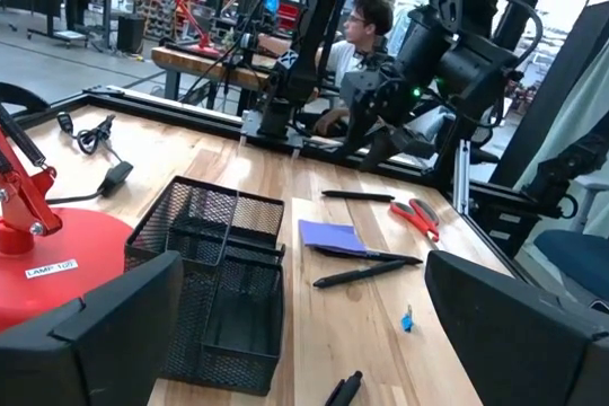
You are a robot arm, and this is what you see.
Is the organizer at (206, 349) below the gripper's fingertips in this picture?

Yes.

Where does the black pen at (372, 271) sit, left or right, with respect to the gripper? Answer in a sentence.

The side of the gripper that the black pen at (372, 271) is on is the right.

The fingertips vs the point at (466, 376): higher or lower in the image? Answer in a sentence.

In the image, the fingertips appear higher than the point at (466, 376).

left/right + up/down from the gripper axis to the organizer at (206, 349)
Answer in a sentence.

To line the gripper up with the organizer at (206, 349) in its own frame, it should move 0.057 m to the left and 0.111 m down.

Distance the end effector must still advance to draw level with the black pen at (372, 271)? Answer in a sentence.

The along-axis distance from the fingertips to the black pen at (372, 271) works out to 0.270 m.

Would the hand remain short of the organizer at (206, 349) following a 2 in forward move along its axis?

yes

